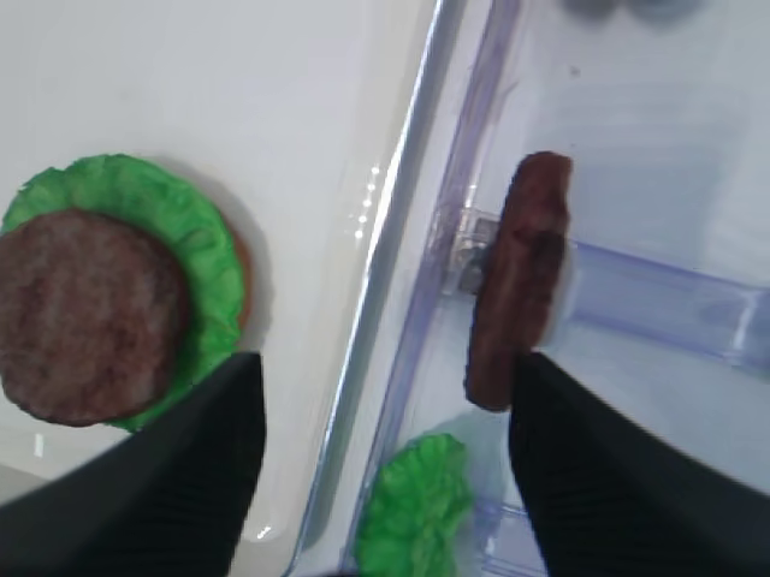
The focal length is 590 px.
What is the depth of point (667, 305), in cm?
25.4
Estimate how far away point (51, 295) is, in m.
0.24
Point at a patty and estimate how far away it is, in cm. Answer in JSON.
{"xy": [94, 299], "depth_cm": 23.7}
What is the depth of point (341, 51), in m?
0.25
